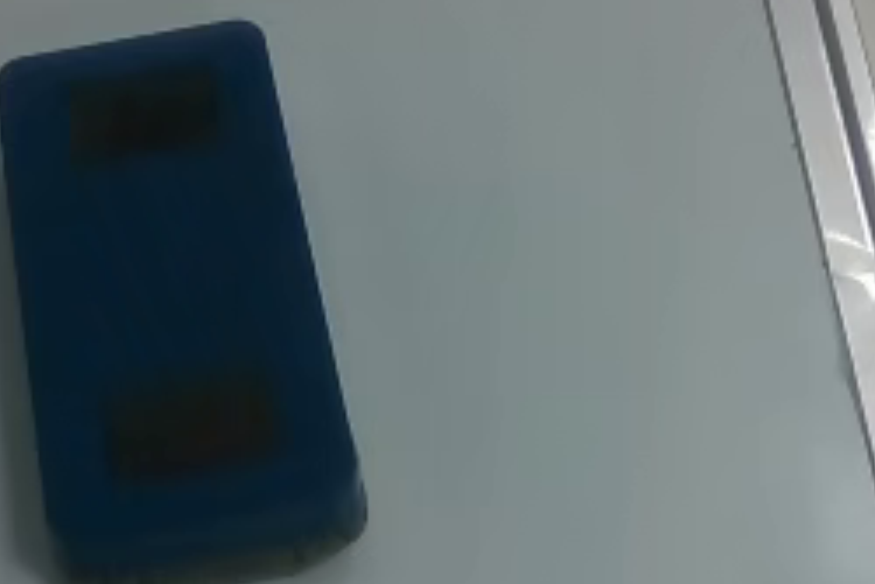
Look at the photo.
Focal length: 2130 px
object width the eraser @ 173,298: 55 mm
